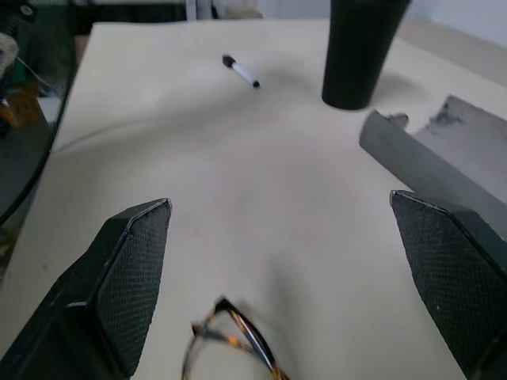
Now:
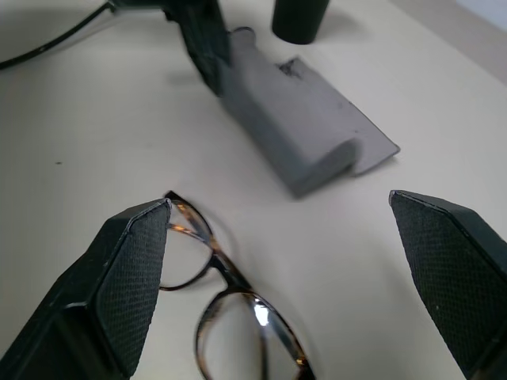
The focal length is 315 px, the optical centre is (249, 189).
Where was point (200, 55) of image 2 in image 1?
moved
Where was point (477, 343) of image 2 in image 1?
on the gripper
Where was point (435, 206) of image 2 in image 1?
on the gripper
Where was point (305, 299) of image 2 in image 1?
out of view
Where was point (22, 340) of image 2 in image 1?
on the gripper
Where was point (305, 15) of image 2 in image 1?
[357, 82]
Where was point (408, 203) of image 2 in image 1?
on the gripper
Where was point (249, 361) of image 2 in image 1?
out of view
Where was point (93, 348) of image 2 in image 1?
on the gripper
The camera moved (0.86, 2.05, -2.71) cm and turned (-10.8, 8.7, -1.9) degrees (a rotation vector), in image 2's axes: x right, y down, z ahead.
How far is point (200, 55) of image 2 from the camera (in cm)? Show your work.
Match in image 1: it moved, so can't triangulate
Depth ≈ 23.2 cm
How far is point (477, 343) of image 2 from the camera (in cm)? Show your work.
Match in image 1: it moves with the camera, so can't triangulate
Depth ≈ 6.3 cm
